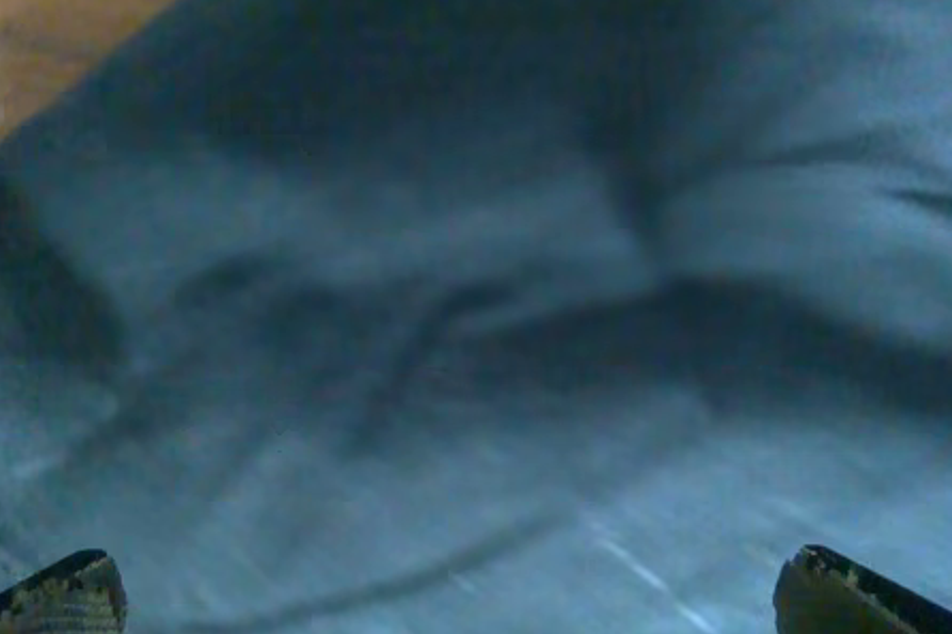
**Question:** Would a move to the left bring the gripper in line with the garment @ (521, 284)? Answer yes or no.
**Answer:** No.

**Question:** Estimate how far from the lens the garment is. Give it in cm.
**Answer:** The depth of the garment is 13.1 cm.

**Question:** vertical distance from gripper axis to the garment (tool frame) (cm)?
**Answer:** Looking through the wrist camera, the vertical separation between the gripper's forward line and the garment is 2.4 cm up.

